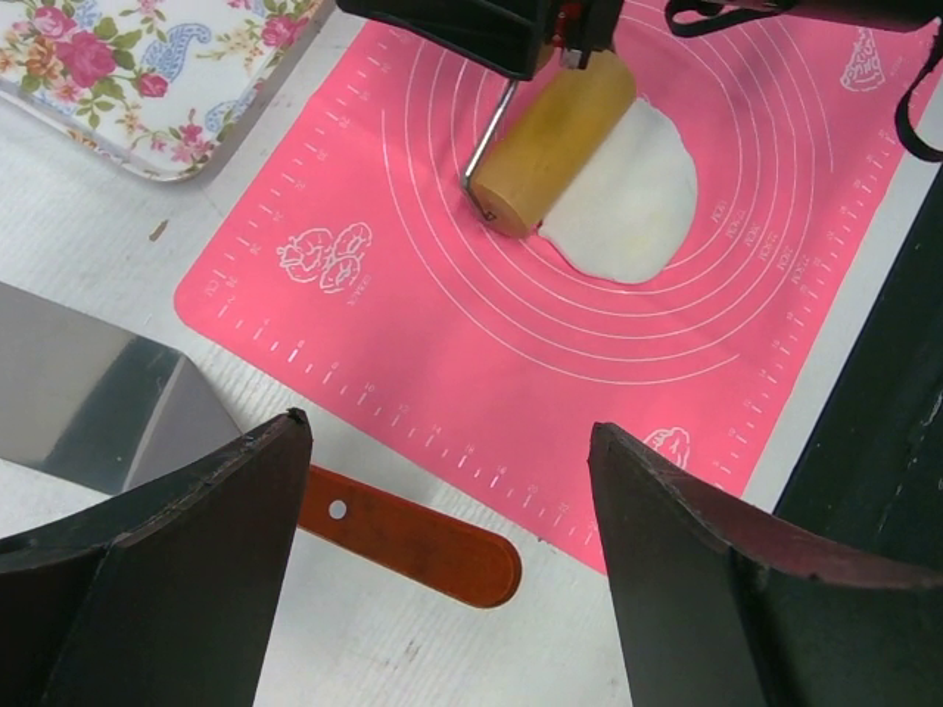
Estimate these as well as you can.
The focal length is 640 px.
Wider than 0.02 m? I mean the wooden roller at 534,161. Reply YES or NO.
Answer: YES
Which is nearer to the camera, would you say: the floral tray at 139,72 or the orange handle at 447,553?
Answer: the orange handle
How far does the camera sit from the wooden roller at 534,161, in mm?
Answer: 299 mm
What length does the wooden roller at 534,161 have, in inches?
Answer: 3.8 in
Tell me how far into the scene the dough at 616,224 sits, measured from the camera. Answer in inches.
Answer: 13.4 in
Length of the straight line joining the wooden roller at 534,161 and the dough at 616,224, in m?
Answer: 0.067 m
